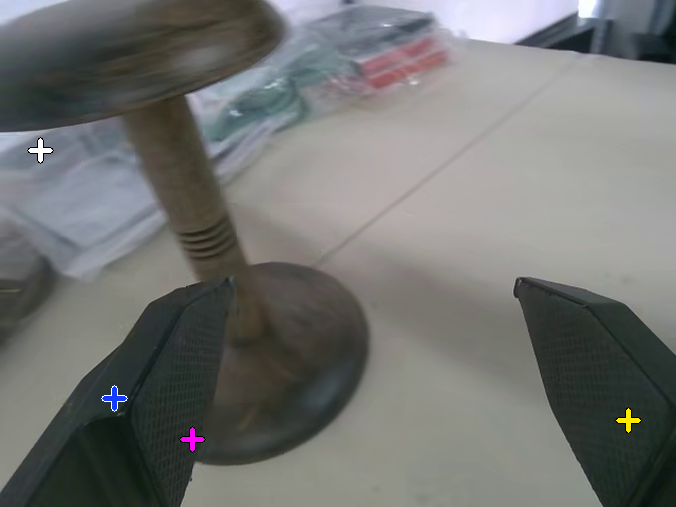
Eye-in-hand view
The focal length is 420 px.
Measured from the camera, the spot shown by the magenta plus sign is 7.2 centimeters away.
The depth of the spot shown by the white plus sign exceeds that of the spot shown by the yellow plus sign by 38.6 centimeters.
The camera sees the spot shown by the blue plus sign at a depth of 5.7 centimeters.
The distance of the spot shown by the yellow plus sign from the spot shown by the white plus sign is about 55.0 centimeters.
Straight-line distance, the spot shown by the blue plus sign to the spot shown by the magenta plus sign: 2.0 centimeters.
